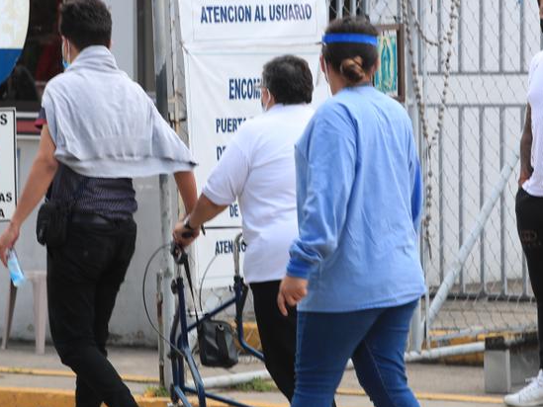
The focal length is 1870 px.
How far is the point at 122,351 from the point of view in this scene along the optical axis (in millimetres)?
11076

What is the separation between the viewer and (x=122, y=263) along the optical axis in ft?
24.9

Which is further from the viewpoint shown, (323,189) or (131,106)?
(131,106)

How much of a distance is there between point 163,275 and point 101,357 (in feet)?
2.96

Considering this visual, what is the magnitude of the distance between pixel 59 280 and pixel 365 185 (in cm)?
160

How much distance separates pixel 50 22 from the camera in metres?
11.6

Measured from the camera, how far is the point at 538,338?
9039 millimetres

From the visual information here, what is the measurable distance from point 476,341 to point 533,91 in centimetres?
218

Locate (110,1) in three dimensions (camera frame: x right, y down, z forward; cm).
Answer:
(-102, -129, 1187)

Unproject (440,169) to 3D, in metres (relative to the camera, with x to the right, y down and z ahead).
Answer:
(0.99, -0.20, 10.96)

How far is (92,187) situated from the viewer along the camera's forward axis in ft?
24.6

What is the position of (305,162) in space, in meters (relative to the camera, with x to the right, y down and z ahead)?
(0.12, -0.14, 6.48)

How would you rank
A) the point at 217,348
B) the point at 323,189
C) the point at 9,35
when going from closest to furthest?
the point at 323,189
the point at 217,348
the point at 9,35

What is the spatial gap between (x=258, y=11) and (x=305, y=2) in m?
0.27

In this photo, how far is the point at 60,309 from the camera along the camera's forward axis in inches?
295

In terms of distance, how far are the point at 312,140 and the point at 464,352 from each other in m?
3.76

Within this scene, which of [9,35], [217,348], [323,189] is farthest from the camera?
[9,35]

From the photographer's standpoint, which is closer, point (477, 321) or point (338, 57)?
point (338, 57)

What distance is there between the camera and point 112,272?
24.9ft

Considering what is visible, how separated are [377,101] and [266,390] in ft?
9.16

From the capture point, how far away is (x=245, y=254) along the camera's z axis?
749 cm

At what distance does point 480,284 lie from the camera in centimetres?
1206

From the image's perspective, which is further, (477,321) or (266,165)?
(477,321)
